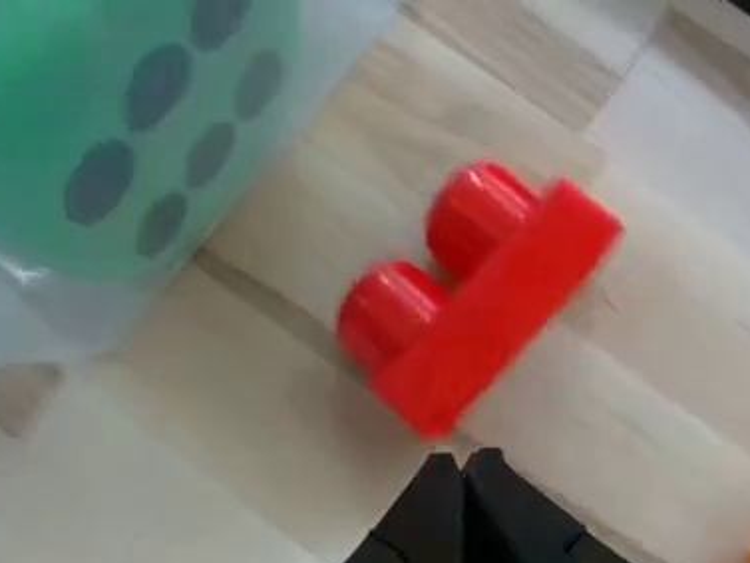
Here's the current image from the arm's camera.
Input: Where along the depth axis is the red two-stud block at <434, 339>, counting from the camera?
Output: About 14.1 cm from the camera.
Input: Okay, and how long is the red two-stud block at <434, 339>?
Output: Approximately 6.1 cm.
